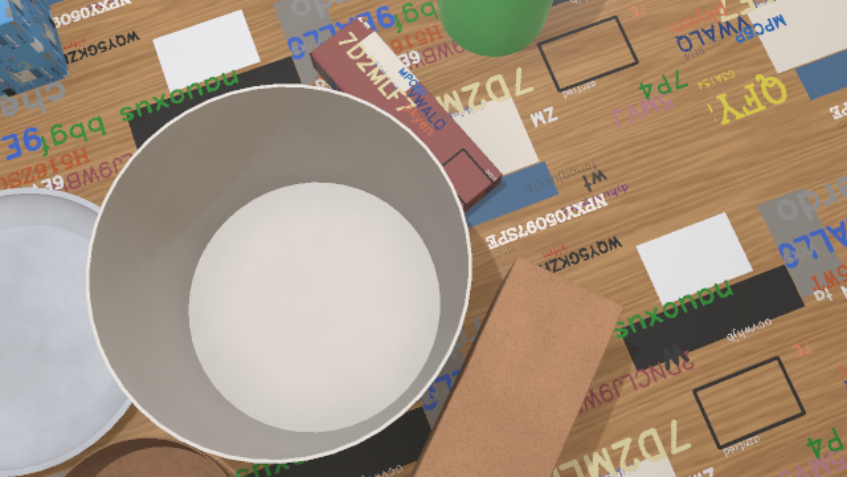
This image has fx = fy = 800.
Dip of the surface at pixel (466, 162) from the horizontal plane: 0 deg
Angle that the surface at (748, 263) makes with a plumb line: 90 deg
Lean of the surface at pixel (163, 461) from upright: 90 deg
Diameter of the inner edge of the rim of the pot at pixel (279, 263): 202 mm
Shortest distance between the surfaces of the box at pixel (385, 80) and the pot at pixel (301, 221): 17 mm
